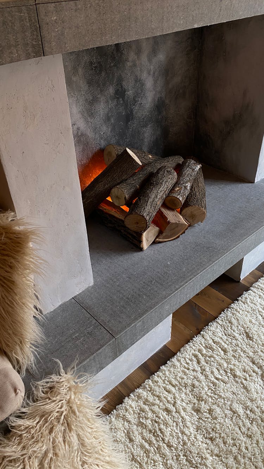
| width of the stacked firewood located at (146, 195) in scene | 48 cm |
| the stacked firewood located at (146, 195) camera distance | 191 cm |
